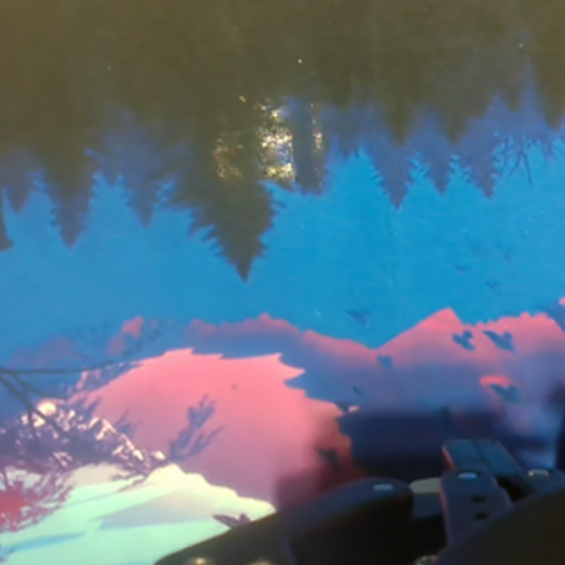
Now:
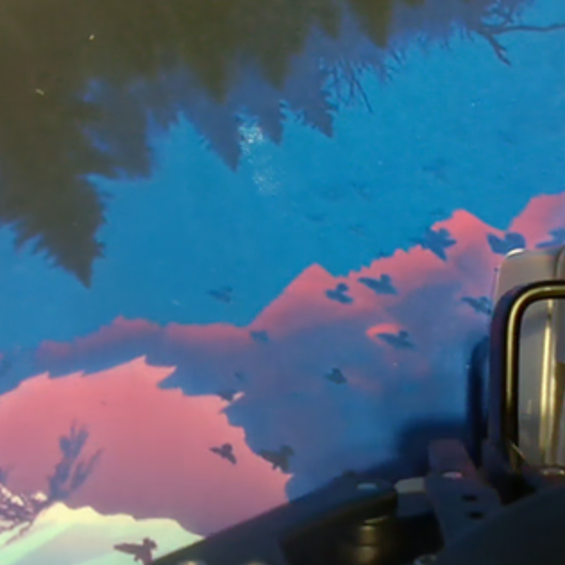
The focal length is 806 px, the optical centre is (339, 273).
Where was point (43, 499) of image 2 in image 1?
[161, 459]
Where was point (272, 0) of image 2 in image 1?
[467, 65]
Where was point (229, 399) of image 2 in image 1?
[344, 410]
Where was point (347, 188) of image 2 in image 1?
[493, 247]
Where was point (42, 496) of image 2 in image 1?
[161, 455]
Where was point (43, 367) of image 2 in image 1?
[189, 343]
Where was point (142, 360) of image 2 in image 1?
[276, 357]
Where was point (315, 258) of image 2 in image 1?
[450, 303]
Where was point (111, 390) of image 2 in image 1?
[243, 377]
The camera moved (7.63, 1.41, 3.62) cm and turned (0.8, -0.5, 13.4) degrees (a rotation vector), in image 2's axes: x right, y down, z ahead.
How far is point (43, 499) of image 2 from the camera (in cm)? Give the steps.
Match in image 1: (161, 459)
Lens distortion: small
Corrected for the turn = (161, 459) rotated by (-0.8, 0.5, -13.4) degrees = (217, 506)
Disparity in x = 217 - 43 = 174 px
Pixels from centre = 217 - 339 = -122 px
Depth = (focal length * move right - pixels from centre * move ahead) / disparity = (806 * 7.63 - (-122) * 3.62) / 174 = (6149.78 - (-441.64)) / 174 = 6591.42 / 174 = 37.9 cm
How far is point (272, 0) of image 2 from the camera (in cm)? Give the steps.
Match in image 1: (467, 65)
Lens distortion: small
Corrected for the turn = (467, 65) rotated by (-0.8, 0.5, -13.4) degrees = (423, 52)
Disparity in x = 423 - 272 = 151 px
Pixels from centre = 423 - 339 = 84 px
Depth = (focal length * move right - pixels from centre * move ahead) / disparity = (806 * 7.63 - 84 * 3.62) / 151 = (6149.78 - 304.08) / 151 = 5845.7 / 151 = 38.7 cm
